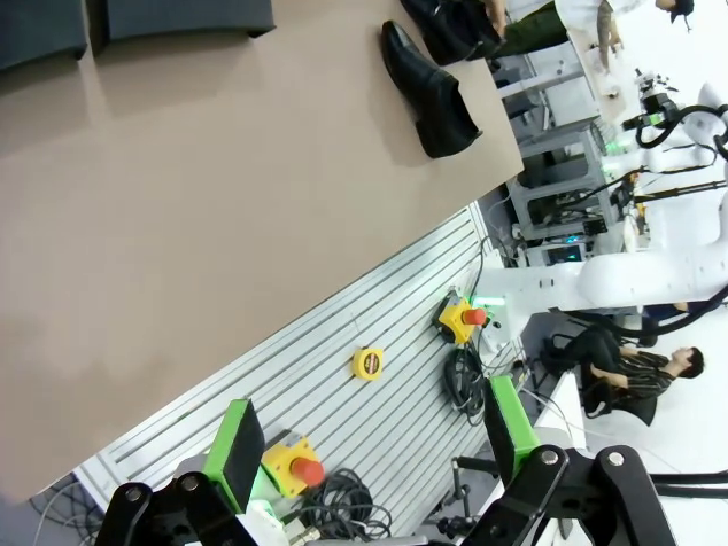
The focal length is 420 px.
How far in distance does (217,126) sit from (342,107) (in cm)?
21.5

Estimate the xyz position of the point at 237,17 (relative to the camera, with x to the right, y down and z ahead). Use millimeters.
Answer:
(-148, -300, 411)

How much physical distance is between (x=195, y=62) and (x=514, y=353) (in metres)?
1.078

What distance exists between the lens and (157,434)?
50.3 centimetres

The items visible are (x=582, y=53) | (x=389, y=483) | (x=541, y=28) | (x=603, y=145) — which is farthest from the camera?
(x=603, y=145)

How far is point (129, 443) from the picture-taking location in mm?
474

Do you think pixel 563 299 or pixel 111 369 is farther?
pixel 563 299

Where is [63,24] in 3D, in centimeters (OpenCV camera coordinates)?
(-28.4, -23.8, 27.0)

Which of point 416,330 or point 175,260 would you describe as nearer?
point 175,260

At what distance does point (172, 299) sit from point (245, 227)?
0.123m

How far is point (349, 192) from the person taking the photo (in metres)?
0.598

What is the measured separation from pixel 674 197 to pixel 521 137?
1.254 metres

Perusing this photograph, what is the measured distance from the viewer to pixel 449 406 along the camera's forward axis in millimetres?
930

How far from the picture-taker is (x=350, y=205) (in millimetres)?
595

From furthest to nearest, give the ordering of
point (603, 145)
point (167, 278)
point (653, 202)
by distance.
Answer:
1. point (653, 202)
2. point (603, 145)
3. point (167, 278)

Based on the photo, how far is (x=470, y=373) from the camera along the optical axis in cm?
94.6

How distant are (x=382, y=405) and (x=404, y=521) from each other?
0.938 ft

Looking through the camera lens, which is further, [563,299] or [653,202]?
[653,202]

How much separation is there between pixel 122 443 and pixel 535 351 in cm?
294.0

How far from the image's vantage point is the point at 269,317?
0.491 m

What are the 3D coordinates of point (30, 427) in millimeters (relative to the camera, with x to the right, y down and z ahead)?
(-319, 146, 288)

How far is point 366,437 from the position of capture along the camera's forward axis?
0.756 metres

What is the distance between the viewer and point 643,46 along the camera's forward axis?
2.459 m
